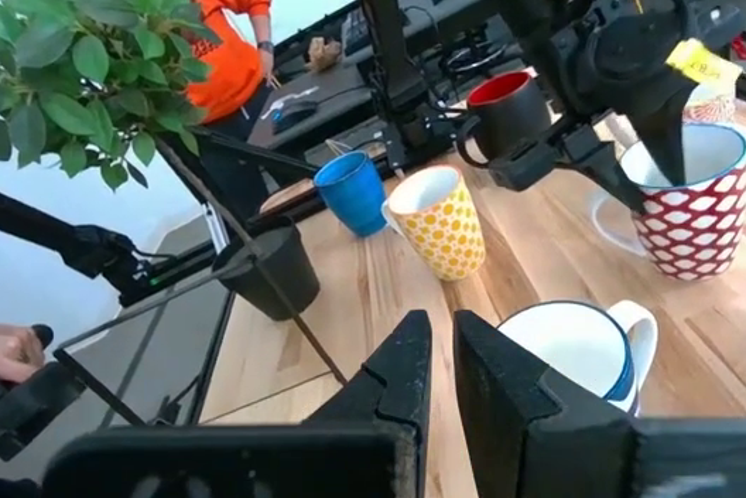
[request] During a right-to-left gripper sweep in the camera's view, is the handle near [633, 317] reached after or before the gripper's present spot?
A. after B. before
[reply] B.
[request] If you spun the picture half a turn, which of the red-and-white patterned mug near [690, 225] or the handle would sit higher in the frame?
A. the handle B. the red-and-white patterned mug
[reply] A.
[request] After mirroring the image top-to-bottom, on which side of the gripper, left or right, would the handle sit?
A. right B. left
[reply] A.
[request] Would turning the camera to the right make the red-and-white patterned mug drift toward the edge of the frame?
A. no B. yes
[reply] A.
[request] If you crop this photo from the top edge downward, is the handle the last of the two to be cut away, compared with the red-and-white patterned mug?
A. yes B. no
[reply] A.
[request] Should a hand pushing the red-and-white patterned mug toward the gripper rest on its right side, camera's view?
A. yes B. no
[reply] A.
